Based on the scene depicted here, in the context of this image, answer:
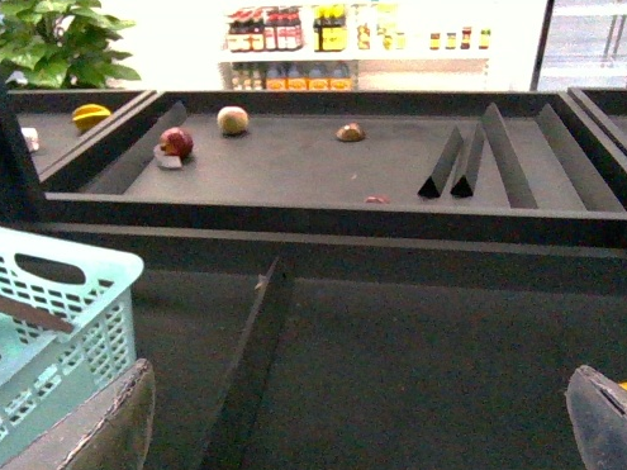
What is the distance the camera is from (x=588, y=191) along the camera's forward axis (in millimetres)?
1038

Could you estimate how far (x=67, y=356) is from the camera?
469mm

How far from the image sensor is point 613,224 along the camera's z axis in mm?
825

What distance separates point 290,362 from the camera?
26.59 inches

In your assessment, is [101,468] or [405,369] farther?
[405,369]

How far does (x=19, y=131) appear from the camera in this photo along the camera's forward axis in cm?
90.3

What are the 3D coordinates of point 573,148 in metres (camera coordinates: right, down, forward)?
(0.616, -0.204, 1.197)

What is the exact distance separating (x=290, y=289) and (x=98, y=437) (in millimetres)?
742

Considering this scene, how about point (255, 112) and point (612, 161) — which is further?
point (255, 112)

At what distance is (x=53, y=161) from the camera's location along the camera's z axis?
3.759 feet

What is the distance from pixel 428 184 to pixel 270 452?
2.375ft

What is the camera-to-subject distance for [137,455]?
3.40 inches

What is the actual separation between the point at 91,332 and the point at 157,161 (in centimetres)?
87.3

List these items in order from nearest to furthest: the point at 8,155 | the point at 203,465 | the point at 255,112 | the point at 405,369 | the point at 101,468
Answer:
the point at 101,468, the point at 203,465, the point at 405,369, the point at 8,155, the point at 255,112

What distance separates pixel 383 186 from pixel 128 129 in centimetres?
72.6

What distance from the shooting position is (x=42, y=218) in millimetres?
968

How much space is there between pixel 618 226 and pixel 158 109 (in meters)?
1.266

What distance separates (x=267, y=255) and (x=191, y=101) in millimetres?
980

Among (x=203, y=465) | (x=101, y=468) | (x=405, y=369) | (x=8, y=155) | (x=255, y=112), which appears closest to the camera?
(x=101, y=468)

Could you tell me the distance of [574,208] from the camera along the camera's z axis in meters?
1.017

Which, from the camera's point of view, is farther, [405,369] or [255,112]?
[255,112]

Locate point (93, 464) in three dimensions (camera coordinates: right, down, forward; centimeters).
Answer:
(-3.3, 3.5, 7.4)

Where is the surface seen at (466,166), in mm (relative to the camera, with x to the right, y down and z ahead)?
(351, -155, 1160)
